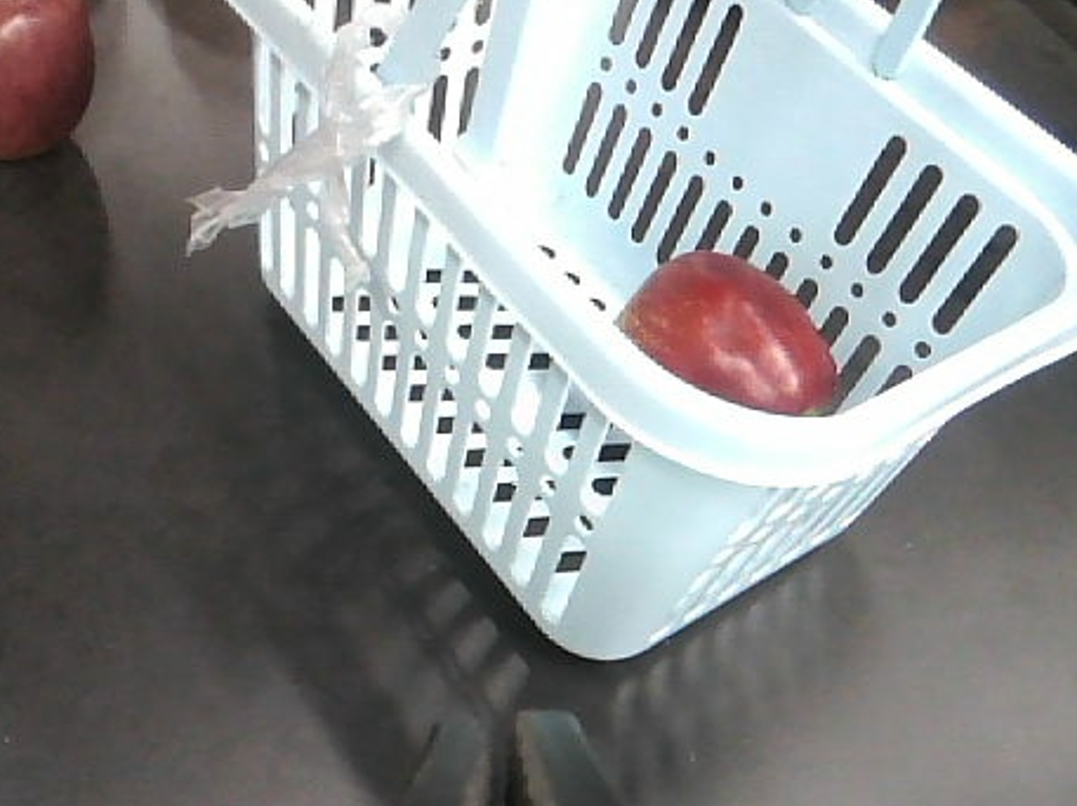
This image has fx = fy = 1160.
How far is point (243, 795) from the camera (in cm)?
33.7
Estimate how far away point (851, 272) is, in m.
0.424
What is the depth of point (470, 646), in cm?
38.5
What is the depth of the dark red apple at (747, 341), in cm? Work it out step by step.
Actual size ≈ 7.9 cm
Edge pixels: (649, 276), (833, 399)
Size in the image = √((833 - 649)² + (399 - 276)²) = 221 px
Depth = focal length × actual size / size in the image = 1160 × 7.9 / 221 = 41.5 cm
